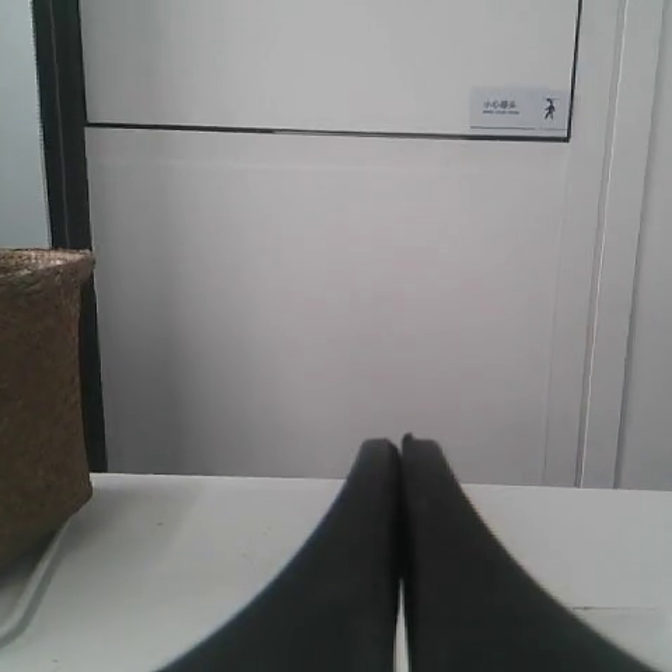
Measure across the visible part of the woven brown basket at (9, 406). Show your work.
Actual span ≈ 27.0 cm
Edges: (19, 249), (19, 560)
Span in the image = 560 - 249 = 311 px
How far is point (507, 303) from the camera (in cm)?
106.4
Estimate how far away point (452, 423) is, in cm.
111.3
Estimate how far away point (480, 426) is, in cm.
111.0
